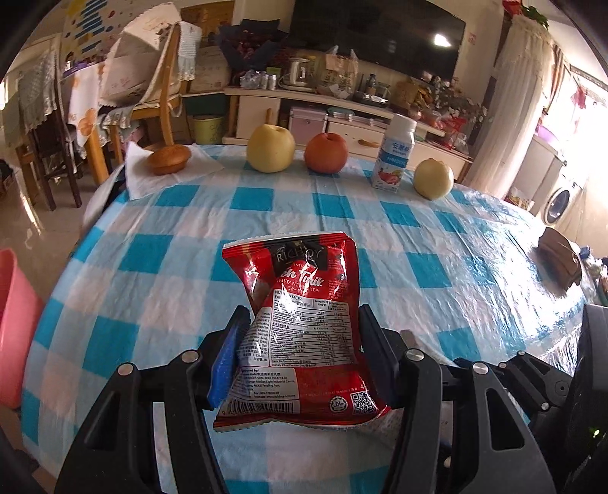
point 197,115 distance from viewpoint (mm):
1212
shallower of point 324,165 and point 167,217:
point 167,217
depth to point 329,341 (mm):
102
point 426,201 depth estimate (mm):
391
